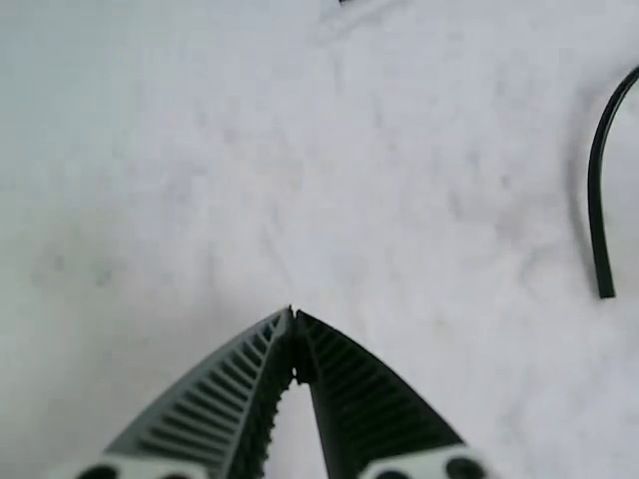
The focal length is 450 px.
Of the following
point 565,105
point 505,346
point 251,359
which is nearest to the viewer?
point 251,359

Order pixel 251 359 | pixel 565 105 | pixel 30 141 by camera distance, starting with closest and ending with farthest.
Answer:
1. pixel 251 359
2. pixel 565 105
3. pixel 30 141

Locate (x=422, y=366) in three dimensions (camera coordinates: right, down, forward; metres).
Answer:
(0.037, 0.044, 0.149)

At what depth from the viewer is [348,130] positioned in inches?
7.02

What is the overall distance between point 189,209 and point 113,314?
47mm

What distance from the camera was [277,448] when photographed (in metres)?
0.145

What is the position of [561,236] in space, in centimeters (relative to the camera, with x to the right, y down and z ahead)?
(8.7, 0.1, 15.7)

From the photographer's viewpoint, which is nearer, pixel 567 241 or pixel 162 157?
pixel 567 241

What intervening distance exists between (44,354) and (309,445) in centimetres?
10.0

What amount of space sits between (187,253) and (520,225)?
0.121m

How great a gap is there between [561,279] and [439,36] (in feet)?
0.351

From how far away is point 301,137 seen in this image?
180 mm

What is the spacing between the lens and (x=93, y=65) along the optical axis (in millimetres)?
203

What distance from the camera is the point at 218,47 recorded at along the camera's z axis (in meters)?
0.198

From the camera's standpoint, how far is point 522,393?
0.470ft

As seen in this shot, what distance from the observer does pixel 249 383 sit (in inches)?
3.81

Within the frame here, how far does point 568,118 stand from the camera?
17.0 cm

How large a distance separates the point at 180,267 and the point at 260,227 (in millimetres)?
33

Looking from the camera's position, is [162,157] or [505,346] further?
[162,157]

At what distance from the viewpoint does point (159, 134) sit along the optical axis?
188 mm

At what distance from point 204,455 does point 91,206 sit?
131 mm

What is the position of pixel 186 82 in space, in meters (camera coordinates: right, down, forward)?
(-0.053, -0.064, 0.194)

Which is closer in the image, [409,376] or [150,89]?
[409,376]
